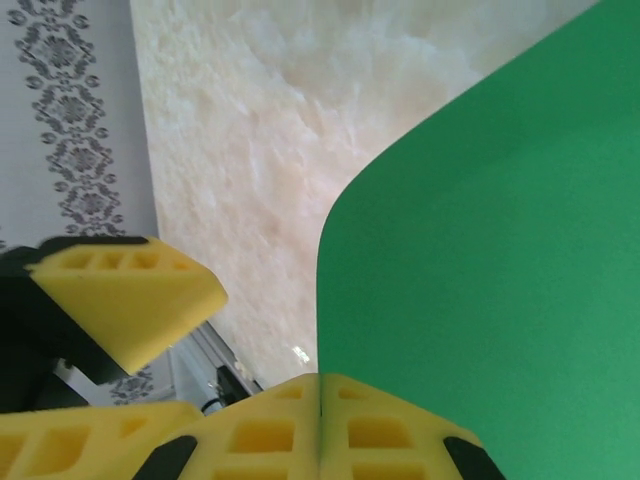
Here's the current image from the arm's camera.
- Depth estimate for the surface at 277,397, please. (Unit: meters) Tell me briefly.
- Close to 0.077 meters.
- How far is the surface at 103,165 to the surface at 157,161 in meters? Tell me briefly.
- Straight line: 0.084 meters.
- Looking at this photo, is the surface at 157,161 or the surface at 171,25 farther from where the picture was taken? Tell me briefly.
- The surface at 157,161 is further.
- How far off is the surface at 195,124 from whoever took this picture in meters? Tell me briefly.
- That's 0.356 meters.
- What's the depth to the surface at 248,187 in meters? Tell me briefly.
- That's 0.313 meters.
